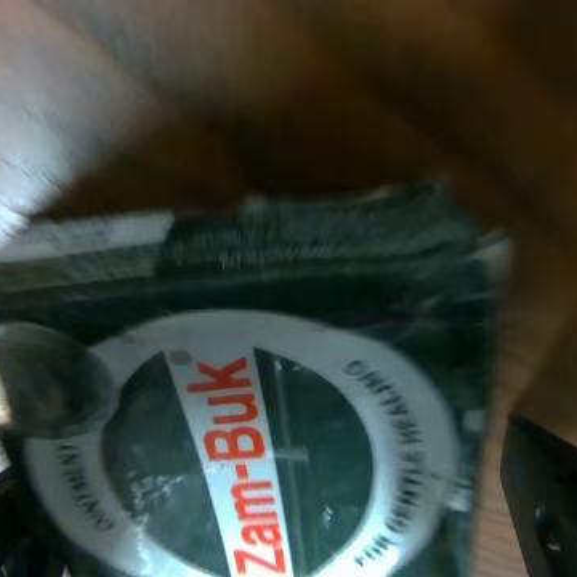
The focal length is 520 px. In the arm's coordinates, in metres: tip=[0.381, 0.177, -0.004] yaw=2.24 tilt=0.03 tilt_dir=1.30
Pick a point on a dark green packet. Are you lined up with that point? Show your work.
Dark green packet: at (225, 363)
Going straight down, the gripper lands at: (271, 456)
Error right in the picture ≈ -0.005 m
Error up in the picture ≈ 0.039 m
Picture right, in the arm's axes = (cos(yaw), sin(yaw)) = (cos(2.24), sin(2.24)) = (-0.620, 0.784)
Picture up, in the arm's axes = (-sin(yaw), cos(yaw)) = (-0.784, -0.620)
Move = error right · picture right + error up · picture up = -0.005 · (-0.620, 0.784) + 0.039 · (-0.784, -0.620) = (-0.027, -0.028) m
Goal = tip + move = (0.381, 0.177) + (-0.027, -0.028) = (0.354, 0.149) m
Distance to move = √((-0.027)² + (-0.028)²) = 0.039 m
Lined up (within 0.02 m)? 0.039 ≥ 0.02, so no
